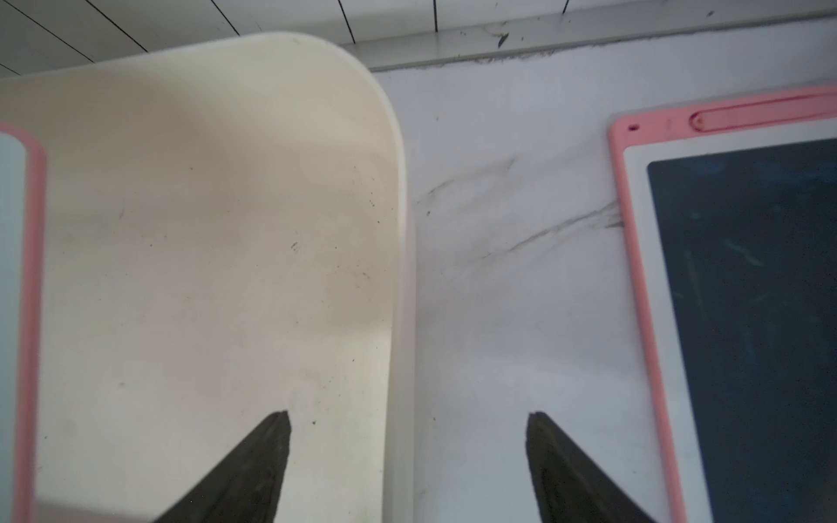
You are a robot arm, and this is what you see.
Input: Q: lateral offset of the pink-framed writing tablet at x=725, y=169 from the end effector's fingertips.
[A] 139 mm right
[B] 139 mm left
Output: [A]
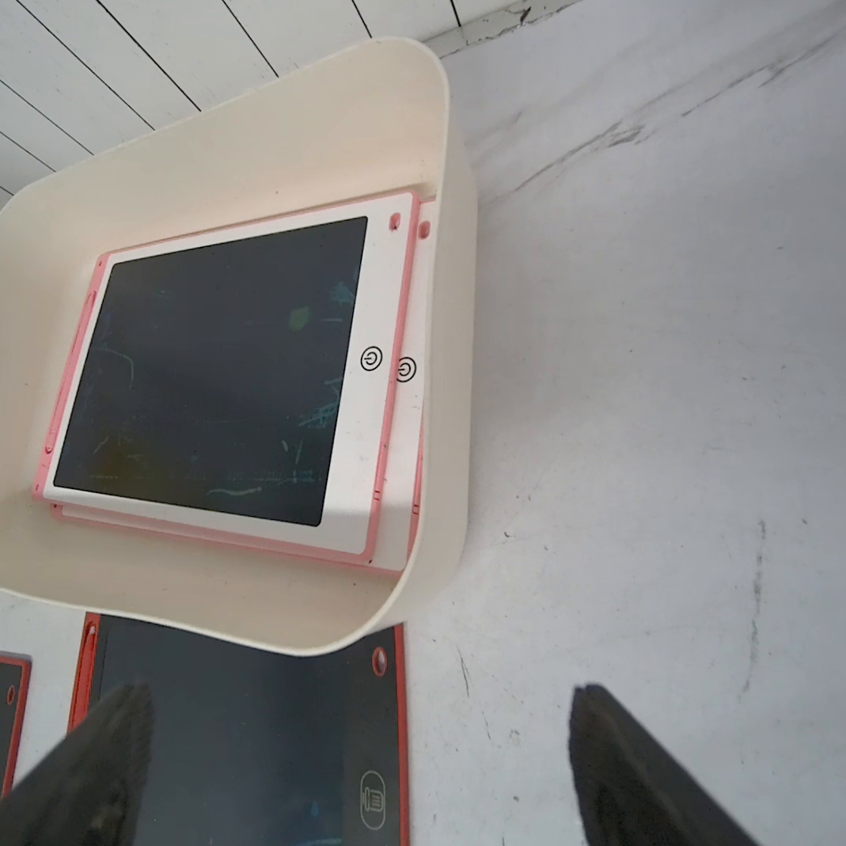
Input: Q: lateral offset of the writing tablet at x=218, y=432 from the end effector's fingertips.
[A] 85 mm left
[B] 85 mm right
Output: [A]
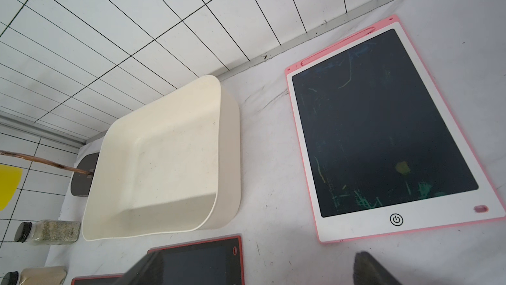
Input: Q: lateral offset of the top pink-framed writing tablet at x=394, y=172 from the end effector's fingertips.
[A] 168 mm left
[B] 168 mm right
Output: [B]
